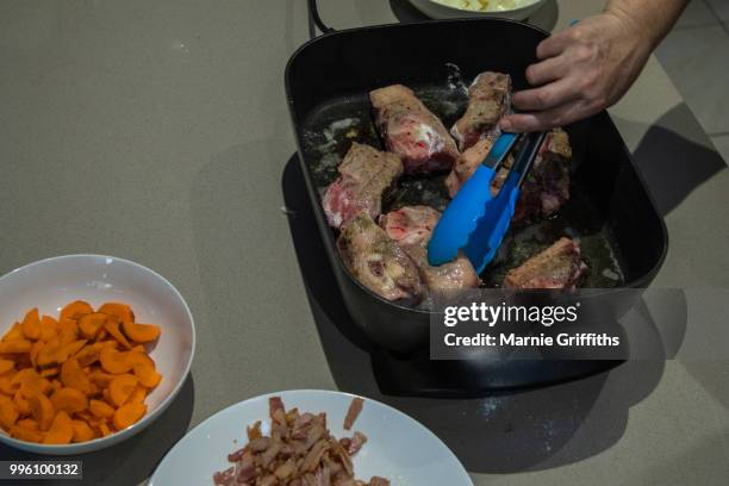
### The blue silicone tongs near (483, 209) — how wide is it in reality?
Just about 5.2 centimetres.

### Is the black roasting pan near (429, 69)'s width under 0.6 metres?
yes

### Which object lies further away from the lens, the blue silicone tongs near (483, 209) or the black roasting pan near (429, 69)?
I'd go with the black roasting pan.

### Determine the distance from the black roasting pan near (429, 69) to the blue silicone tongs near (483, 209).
Approximately 24.4 centimetres.

